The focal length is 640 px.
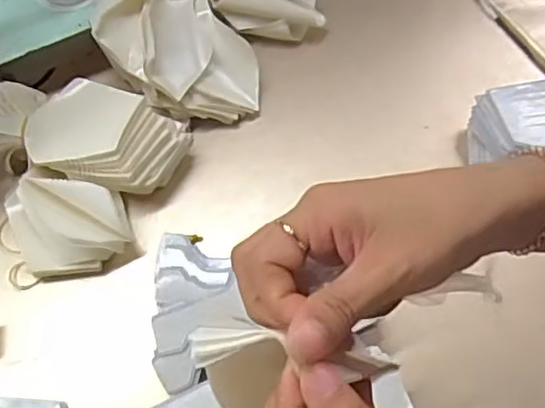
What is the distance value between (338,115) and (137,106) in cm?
21.6

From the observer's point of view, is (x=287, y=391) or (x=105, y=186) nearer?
(x=287, y=391)

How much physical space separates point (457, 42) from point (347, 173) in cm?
21.9

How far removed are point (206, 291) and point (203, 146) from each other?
168 mm

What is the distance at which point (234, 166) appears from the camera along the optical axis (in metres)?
0.64

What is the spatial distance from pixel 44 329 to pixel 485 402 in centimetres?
38.9

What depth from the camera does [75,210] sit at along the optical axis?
58.8 centimetres

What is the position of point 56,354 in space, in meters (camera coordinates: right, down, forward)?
(-0.193, 0.133, 0.575)

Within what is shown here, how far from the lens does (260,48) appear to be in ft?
2.33

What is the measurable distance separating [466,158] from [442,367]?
0.21 meters

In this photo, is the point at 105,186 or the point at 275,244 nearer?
the point at 275,244

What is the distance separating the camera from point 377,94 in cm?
69.1

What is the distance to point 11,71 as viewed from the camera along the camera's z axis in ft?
2.26

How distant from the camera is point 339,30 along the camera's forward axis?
72.7cm

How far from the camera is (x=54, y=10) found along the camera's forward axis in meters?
0.71

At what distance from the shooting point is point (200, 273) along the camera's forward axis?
1.917 feet

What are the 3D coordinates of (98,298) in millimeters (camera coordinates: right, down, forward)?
(-162, 87, 600)

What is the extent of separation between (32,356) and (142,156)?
0.20 metres

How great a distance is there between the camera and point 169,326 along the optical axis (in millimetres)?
546

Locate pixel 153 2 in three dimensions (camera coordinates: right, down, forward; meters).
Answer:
(-0.125, -0.213, 0.656)
